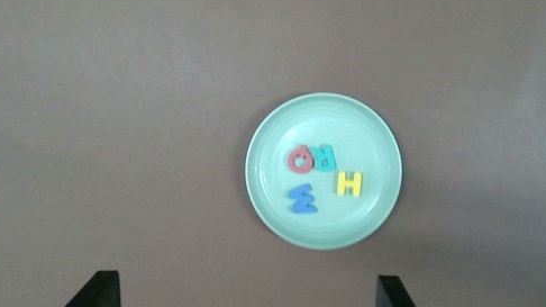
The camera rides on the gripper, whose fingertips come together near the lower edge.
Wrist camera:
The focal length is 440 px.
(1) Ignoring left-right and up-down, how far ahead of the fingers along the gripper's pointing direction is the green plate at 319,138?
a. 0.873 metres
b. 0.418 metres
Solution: b
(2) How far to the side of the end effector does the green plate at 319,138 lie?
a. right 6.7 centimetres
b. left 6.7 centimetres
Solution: a
